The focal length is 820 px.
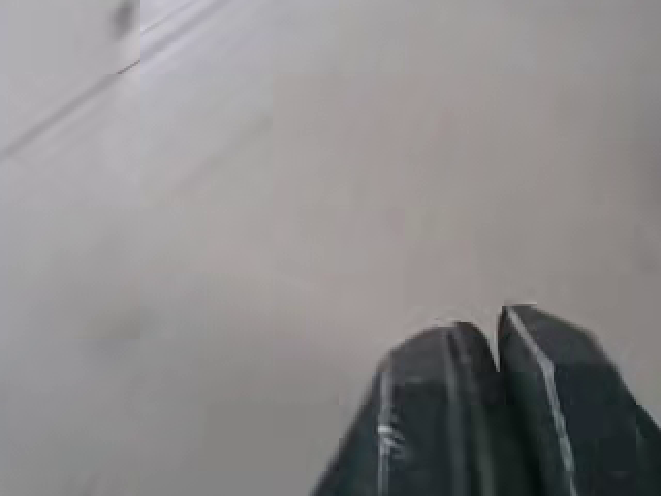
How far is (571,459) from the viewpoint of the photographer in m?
0.06

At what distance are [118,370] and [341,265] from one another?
4.3cm

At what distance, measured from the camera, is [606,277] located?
0.14m

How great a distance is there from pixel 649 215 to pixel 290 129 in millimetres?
74

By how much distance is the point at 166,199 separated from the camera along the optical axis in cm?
16.3

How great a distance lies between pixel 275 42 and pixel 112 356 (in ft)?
0.28

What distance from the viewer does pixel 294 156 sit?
0.550 ft

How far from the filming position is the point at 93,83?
186 millimetres

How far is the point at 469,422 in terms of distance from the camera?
0.221 ft

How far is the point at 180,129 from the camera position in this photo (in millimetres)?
175

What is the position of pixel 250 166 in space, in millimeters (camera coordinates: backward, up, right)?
(-167, 16, -15)

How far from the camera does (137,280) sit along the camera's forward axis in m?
0.15

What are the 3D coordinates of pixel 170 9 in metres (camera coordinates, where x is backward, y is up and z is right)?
(-0.200, 0.056, -0.037)

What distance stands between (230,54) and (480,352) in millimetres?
125

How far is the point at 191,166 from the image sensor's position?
6.61 inches

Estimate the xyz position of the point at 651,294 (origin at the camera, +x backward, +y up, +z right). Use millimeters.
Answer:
(-142, -8, 58)

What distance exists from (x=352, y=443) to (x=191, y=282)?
0.09 m
